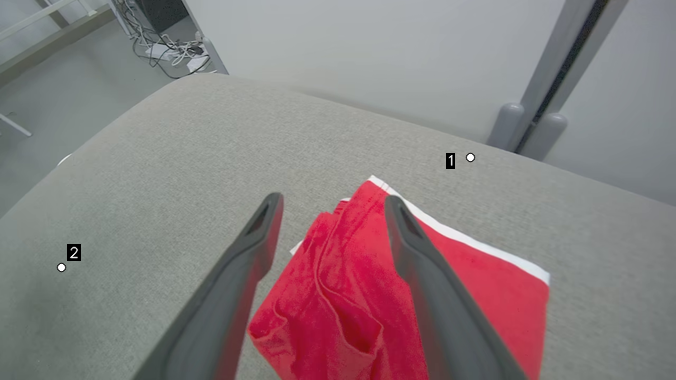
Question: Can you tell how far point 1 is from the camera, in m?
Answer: Roughly 0.278 meters.

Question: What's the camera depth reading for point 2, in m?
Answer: Approximately 0.270 meters.

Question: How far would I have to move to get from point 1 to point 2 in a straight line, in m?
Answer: Best guess: 0.465 meters.

